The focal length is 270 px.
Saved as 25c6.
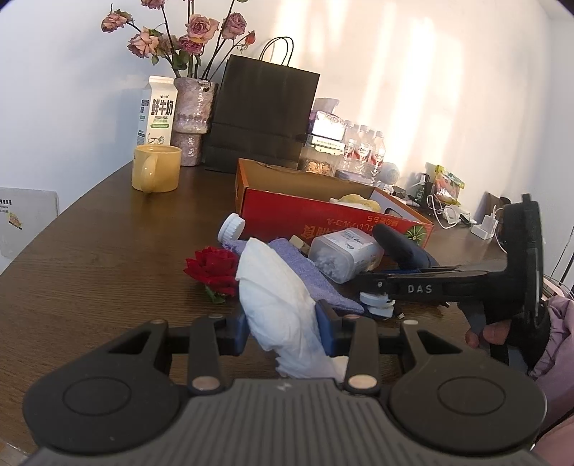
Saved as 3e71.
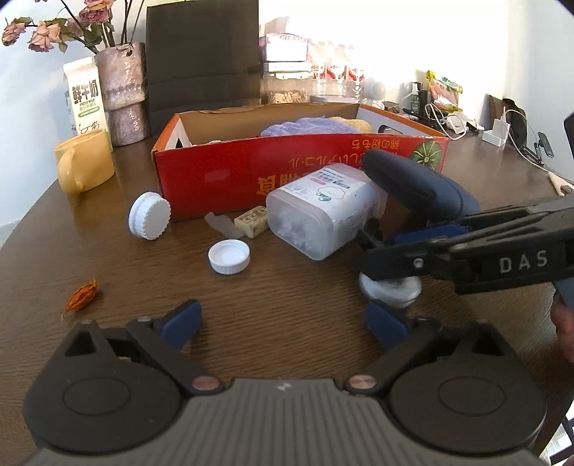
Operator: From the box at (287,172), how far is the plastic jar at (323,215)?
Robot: Approximately 3.3 inches
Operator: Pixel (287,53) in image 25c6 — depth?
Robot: Approximately 25.7 inches
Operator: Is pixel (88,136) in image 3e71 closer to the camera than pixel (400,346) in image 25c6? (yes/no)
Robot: No
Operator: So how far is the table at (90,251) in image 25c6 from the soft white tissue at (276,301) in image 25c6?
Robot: Approximately 10.0 inches
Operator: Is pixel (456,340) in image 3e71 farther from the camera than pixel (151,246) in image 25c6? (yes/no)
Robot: No
